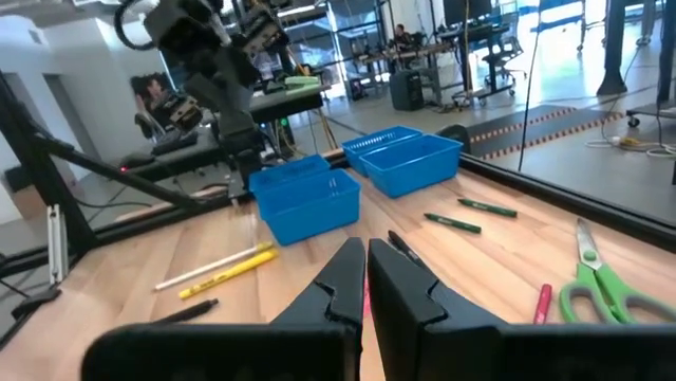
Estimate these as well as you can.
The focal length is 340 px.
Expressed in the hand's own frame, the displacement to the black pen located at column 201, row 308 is 17.0 cm left, 21.3 cm down and 23.4 cm forward.
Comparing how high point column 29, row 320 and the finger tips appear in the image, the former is lower.
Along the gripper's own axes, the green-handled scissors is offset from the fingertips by 22.3 cm right, 12.7 cm down and 15.8 cm forward.
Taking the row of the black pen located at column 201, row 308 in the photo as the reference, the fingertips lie above it.
